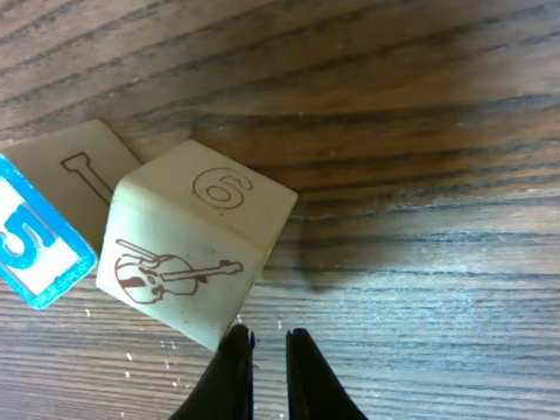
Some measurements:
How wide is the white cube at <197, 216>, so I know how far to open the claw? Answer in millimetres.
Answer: 31 millimetres
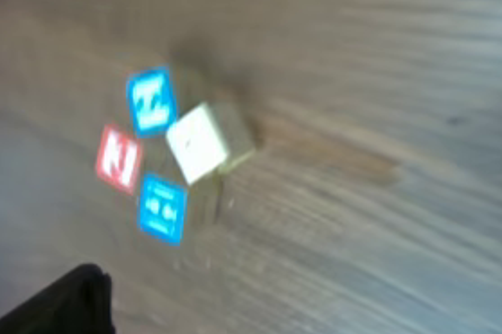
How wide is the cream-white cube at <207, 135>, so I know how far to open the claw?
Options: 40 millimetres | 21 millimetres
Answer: 40 millimetres
